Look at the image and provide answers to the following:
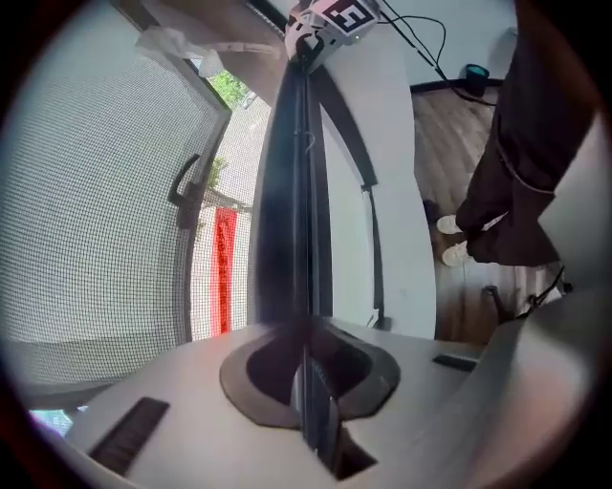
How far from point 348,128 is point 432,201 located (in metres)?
0.708

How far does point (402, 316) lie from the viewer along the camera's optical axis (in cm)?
70.6

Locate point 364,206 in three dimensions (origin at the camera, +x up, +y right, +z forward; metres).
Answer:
(0.247, 0.382, 0.900)

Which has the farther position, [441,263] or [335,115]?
[441,263]

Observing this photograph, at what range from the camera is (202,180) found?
0.316 meters

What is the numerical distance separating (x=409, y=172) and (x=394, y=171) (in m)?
0.122

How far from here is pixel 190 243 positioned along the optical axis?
0.942ft

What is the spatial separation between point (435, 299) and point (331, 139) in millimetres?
1005

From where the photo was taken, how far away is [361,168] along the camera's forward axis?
76.4 cm

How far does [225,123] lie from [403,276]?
1.098m

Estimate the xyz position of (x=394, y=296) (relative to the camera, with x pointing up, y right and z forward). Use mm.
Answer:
(-311, 517, 751)

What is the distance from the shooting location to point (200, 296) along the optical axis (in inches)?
11.29

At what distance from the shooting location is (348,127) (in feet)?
1.674

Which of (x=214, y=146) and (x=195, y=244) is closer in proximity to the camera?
(x=195, y=244)

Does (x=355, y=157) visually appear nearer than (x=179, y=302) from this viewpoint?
No

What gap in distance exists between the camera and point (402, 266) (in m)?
0.761

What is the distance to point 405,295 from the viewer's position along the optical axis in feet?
2.359

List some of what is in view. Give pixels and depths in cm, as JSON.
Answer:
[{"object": "thin dark pull bar", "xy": [182, 180], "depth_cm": 27.3}]
